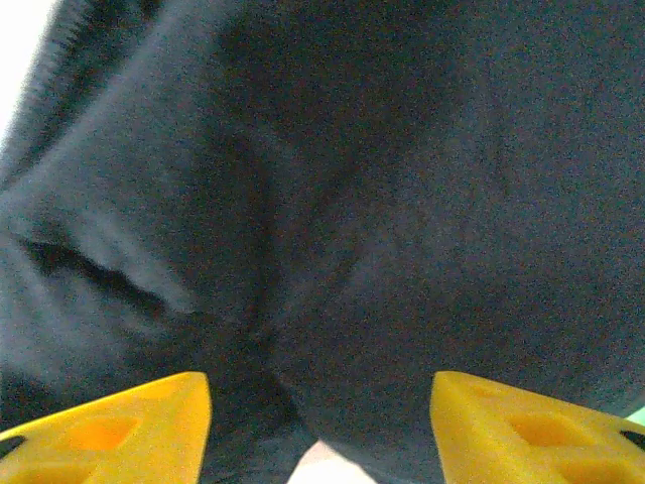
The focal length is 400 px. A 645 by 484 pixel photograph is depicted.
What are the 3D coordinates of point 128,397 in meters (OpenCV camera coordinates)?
(-0.037, 0.030, 0.076)

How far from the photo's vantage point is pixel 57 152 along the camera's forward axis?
0.136m

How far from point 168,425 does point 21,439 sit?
0.022 metres

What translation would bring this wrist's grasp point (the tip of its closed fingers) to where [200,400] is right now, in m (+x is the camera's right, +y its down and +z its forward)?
(-0.027, 0.000, -0.006)

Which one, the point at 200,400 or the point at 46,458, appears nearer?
the point at 46,458

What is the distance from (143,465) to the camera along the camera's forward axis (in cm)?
6.1

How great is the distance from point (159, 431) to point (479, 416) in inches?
2.17

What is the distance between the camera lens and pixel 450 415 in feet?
0.265

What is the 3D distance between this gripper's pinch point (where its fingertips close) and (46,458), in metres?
0.054

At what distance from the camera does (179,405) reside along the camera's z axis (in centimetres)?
7.6

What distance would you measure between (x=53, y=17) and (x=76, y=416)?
4.89 inches

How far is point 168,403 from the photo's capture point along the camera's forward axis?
0.074 meters

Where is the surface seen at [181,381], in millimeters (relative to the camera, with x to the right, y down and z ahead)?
(-28, 29, 83)

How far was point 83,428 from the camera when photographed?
69 millimetres

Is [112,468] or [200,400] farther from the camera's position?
[200,400]

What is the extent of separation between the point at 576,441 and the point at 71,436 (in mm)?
84

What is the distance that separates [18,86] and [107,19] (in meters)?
0.038

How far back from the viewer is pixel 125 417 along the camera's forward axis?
7.0cm

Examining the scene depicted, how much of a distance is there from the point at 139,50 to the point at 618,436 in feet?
0.523

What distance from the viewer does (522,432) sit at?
0.071m

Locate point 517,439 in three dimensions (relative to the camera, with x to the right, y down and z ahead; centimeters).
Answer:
(3.1, 3.1, 6.1)

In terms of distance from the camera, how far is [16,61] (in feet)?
0.423

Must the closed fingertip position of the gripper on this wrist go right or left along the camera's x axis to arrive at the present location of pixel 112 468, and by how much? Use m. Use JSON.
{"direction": "left", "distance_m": 0.030}
